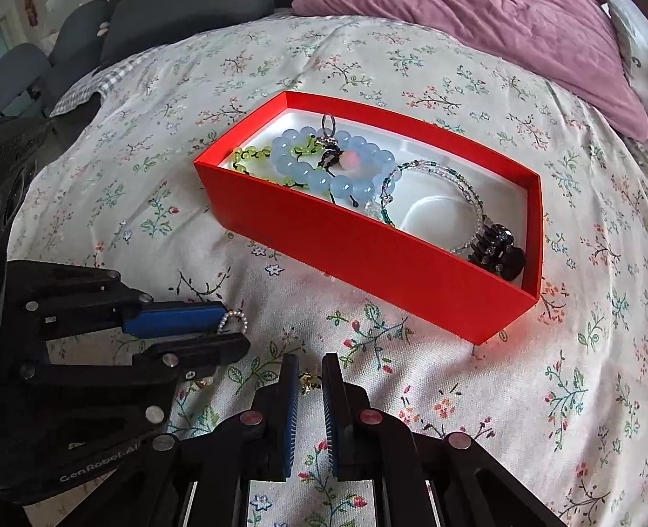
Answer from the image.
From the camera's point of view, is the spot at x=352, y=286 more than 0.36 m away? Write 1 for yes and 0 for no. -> 0
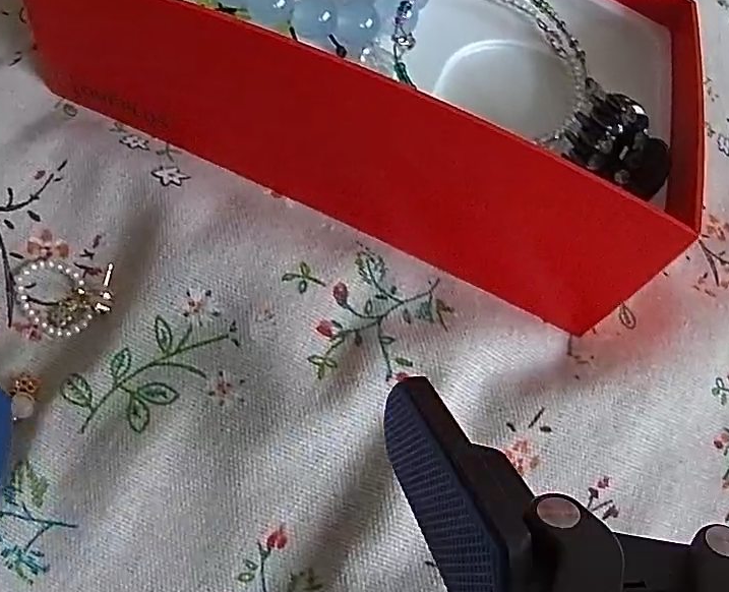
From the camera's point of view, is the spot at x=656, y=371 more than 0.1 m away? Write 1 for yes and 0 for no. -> 1
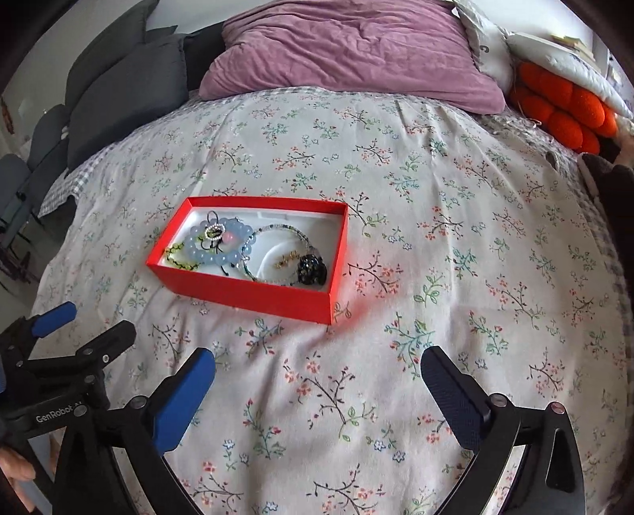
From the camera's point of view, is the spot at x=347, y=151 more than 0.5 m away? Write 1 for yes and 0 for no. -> 0
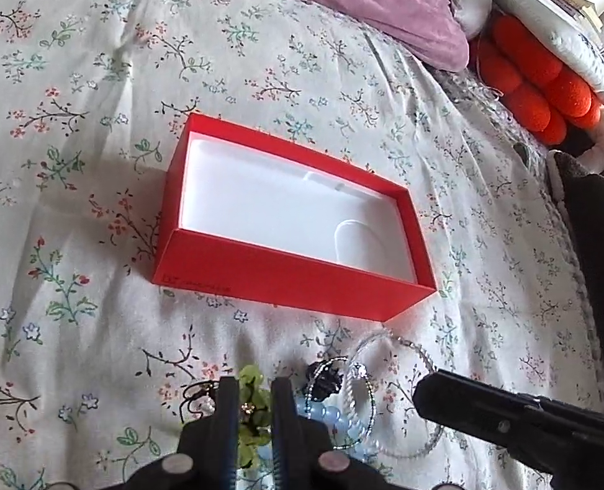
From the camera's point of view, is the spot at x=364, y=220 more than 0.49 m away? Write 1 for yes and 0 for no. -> 0
